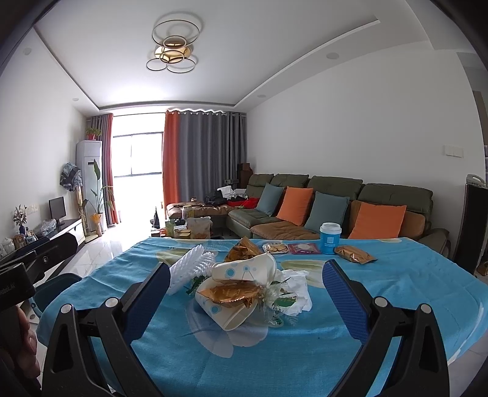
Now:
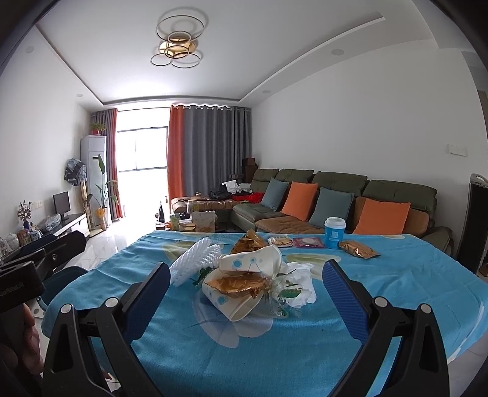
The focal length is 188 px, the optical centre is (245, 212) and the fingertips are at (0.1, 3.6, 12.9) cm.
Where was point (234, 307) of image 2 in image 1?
[228, 316]
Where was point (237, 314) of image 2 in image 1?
[231, 323]
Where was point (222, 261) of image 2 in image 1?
[215, 269]
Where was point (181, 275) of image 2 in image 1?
[175, 283]
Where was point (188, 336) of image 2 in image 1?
[180, 345]
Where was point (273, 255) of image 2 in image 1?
[267, 263]
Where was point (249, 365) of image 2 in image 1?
[243, 374]
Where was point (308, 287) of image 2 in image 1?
[303, 294]
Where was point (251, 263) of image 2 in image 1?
[244, 271]
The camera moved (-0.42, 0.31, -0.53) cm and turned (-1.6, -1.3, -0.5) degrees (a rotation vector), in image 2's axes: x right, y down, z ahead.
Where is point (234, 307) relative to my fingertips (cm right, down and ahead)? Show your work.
Match in image 1: (228, 316)
Lens distortion: too large to triangulate
Depth ~ 21.5 cm
Right of the camera ~ -1.4 cm
Down from the camera ~ 12.0 cm
From the fingertips = (right, down, depth) - fingertips = (-1.4, 12.0, 21.5) - (0.1, 3.6, 12.9) = (-1.5, 8.4, 8.6) cm
Between the fingers? no
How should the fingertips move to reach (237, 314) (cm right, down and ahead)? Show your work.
Match in image 1: (231, 323)
Lens distortion: too large to triangulate
Depth ~ 21.7 cm
Right of the camera ~ -1.0 cm
Down from the camera ~ 13.2 cm
From the fingertips = (right, down, depth) - fingertips = (-1.0, 13.2, 21.7) - (0.1, 3.6, 12.9) = (-1.1, 9.6, 8.8) cm
Between the fingers? no
